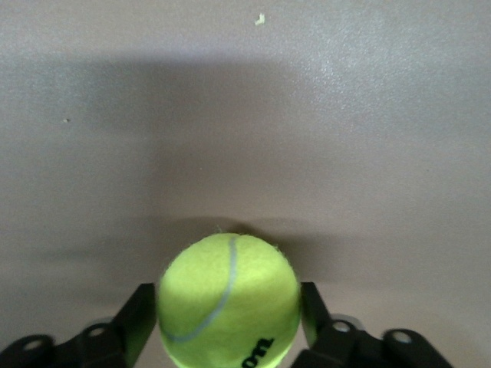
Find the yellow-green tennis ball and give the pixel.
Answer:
(229, 303)
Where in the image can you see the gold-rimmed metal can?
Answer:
not in view
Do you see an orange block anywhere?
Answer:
nope
